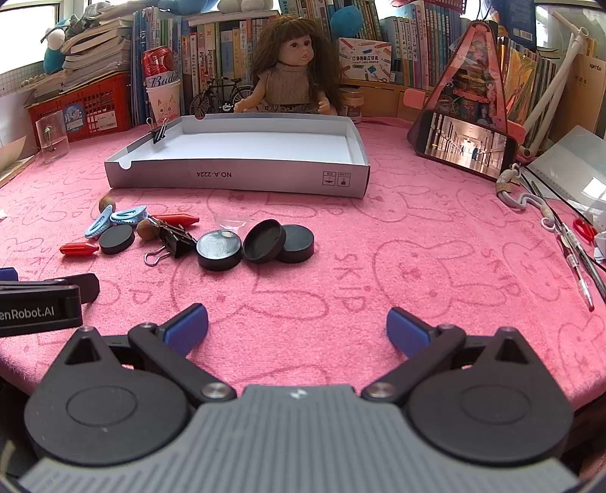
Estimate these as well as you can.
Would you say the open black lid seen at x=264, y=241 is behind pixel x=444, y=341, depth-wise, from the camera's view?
yes
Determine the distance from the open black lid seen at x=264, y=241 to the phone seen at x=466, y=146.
361 mm
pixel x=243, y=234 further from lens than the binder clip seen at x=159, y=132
no
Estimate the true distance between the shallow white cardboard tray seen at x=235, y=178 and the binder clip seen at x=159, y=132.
214 mm
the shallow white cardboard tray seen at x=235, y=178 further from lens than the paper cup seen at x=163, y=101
no
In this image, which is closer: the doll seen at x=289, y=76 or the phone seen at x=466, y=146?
the phone
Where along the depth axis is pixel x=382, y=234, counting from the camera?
232 mm
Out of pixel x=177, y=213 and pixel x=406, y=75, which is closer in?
pixel x=177, y=213
